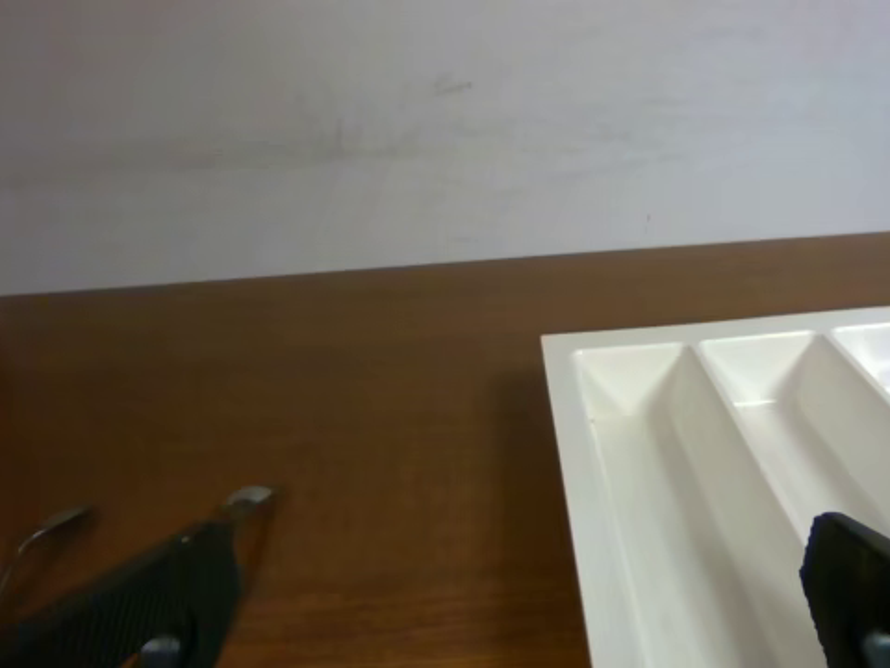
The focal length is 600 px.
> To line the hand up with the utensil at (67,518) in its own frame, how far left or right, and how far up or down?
25.6 cm left and 16.7 cm down
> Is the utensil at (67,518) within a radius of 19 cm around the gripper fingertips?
no
